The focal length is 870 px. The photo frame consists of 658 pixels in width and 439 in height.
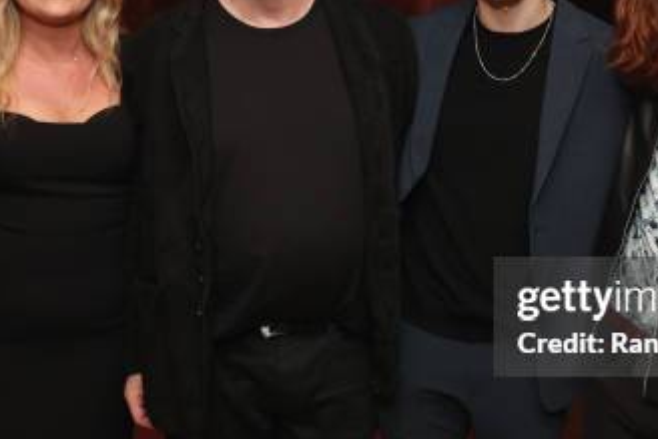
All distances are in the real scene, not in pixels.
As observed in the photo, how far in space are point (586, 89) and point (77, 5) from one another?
1.09 m

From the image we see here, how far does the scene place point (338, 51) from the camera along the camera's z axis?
182 centimetres

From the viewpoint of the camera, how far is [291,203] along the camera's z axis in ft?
5.71

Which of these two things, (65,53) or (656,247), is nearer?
(656,247)

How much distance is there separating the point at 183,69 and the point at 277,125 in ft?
0.71

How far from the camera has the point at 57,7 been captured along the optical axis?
186 centimetres

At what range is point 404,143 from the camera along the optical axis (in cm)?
187

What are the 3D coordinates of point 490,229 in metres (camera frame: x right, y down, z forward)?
(0.33, 0.02, 1.77)

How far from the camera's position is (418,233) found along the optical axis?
1.88 m

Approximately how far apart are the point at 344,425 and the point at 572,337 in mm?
517

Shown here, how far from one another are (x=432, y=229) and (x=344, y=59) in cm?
40

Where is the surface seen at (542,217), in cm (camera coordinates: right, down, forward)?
(43, 0, 172)

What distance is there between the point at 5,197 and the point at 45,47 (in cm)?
35

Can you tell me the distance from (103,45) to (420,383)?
102 centimetres

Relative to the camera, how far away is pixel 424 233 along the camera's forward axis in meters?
1.86

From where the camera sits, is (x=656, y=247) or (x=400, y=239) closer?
(x=656, y=247)

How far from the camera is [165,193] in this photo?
1.77 meters

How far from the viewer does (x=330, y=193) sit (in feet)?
5.80

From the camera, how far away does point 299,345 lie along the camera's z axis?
181 centimetres

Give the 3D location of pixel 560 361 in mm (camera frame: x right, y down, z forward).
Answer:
(470, 288, 1759)
